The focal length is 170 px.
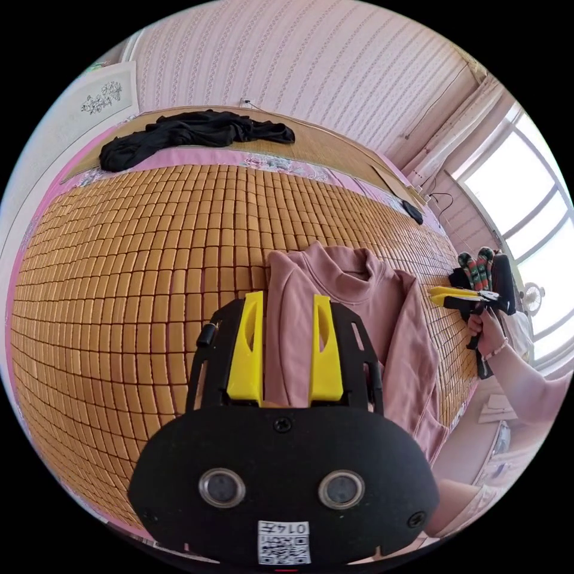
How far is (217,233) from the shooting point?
28.3 cm

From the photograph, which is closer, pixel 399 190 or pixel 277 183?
pixel 277 183

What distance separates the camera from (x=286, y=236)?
0.332 m

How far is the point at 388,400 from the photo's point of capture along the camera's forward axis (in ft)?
0.835

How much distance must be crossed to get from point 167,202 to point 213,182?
12.1 cm

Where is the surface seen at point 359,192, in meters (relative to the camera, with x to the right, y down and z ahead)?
(0.273, -0.389, 0.557)

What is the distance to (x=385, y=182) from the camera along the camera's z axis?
76.7cm

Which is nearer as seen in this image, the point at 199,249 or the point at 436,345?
the point at 199,249

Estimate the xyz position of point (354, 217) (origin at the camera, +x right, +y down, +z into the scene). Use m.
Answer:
(0.195, -0.220, 0.450)

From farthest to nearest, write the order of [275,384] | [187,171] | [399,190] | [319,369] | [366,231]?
[399,190] → [366,231] → [187,171] → [275,384] → [319,369]

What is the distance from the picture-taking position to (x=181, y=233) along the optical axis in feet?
0.848

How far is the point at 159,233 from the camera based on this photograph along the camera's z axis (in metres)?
0.243

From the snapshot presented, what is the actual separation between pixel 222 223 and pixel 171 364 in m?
0.255

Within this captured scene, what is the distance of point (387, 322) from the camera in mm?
329

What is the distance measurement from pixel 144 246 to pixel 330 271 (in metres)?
0.343

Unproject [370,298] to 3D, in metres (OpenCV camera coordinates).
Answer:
(0.171, 0.013, 0.330)

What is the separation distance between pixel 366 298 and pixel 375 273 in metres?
0.068

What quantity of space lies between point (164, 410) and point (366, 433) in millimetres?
244

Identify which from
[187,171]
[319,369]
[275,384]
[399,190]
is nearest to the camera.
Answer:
[319,369]

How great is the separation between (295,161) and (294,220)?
0.353m

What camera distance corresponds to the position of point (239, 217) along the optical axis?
0.313m

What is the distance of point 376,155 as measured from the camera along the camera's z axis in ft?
3.553

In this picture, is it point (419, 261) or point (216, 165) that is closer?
point (216, 165)
